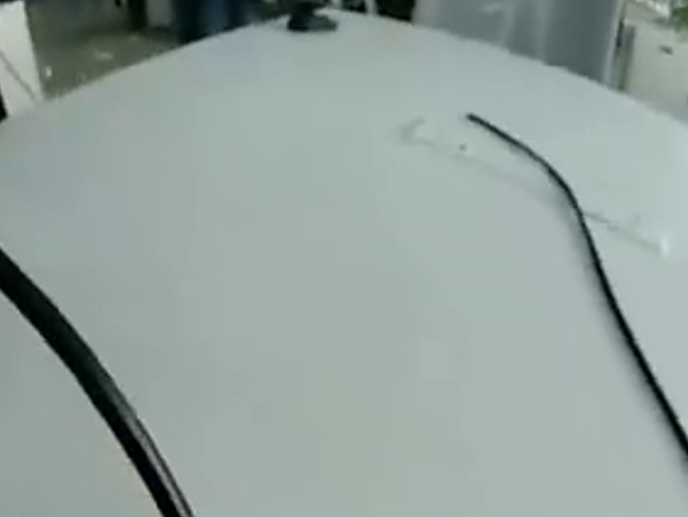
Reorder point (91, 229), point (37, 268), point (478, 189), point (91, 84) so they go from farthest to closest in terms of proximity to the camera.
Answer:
1. point (91, 84)
2. point (478, 189)
3. point (91, 229)
4. point (37, 268)

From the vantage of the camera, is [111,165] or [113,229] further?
[111,165]

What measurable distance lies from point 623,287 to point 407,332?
21.3 cm

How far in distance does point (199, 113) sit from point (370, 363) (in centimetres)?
39.7

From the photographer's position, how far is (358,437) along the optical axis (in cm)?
25.6

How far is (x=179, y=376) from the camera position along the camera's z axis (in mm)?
272

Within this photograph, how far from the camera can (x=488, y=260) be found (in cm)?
39.2

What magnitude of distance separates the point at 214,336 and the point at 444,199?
0.252m

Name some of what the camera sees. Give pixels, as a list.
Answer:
- cable (86, 373)

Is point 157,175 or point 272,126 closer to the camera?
point 157,175

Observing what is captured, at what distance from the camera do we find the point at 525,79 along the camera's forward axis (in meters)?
0.842

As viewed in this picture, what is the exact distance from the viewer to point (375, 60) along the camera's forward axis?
80.4 centimetres

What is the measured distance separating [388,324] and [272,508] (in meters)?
0.142

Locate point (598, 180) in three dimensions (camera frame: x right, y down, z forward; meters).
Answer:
(0.301, -0.095, 0.548)

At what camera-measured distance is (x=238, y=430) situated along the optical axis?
9.82 inches

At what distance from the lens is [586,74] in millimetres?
969

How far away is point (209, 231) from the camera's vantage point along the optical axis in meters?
0.384

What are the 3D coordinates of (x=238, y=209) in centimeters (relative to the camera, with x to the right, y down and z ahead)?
(-8.3, -4.0, 41.1)
